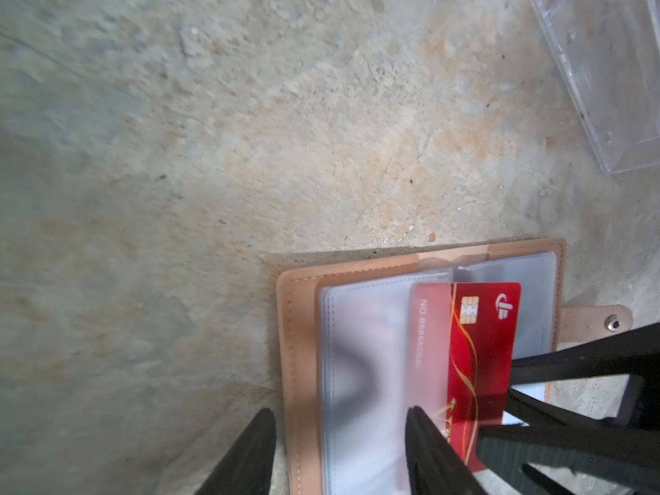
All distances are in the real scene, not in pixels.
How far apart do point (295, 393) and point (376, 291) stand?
47 mm

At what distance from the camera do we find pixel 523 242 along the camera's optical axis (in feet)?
0.469

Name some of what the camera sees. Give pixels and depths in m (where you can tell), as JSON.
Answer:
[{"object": "clear acrylic stand", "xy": [626, 86]}, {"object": "red credit card", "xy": [485, 343], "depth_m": 0.128}, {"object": "tan-pink card holder", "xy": [300, 343], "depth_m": 0.101}]

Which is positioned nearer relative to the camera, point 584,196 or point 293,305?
point 293,305

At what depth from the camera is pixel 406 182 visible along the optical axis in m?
0.112

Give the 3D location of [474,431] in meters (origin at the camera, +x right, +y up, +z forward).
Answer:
(0.072, -0.086, 0.130)

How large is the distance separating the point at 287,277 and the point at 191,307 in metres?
0.031

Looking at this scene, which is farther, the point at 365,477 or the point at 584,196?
the point at 584,196

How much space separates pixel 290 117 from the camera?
93 millimetres

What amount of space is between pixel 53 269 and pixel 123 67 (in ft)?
0.171

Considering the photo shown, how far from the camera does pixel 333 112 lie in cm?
9.8

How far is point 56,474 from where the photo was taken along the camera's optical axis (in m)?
0.077

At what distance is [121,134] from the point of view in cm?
7.7

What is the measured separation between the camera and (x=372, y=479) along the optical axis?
0.117 m

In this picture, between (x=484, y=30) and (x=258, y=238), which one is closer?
(x=258, y=238)

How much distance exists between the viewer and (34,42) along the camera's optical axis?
7.0 cm

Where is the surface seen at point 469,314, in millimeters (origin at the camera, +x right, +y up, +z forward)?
(65, -30, 125)

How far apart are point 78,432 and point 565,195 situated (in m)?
0.232
